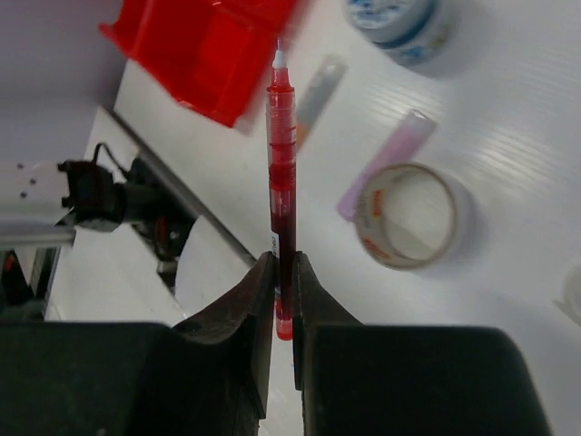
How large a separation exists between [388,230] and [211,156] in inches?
10.95

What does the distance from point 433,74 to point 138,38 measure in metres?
0.38

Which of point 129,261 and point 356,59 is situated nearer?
point 356,59

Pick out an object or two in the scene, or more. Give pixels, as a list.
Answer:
- grey tape ring (371, 222)

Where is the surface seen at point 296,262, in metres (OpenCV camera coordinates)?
(-0.001, 0.017, 0.128)

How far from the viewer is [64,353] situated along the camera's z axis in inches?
1.28

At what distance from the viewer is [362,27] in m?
0.27

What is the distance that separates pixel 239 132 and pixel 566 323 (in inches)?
15.04

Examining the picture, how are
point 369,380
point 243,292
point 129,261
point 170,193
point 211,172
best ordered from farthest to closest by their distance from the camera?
point 129,261, point 170,193, point 211,172, point 243,292, point 369,380

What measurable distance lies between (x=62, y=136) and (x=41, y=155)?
54 mm

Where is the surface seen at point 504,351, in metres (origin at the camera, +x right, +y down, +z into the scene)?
(0.019, 0.013, 0.033)

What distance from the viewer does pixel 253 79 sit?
415mm

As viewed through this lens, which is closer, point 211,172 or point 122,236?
point 211,172

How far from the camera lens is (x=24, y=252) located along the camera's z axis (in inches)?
40.18

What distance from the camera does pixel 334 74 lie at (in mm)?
362

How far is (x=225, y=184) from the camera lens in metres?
0.47

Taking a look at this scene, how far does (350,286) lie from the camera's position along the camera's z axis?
13.79 inches

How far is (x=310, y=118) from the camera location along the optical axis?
380mm
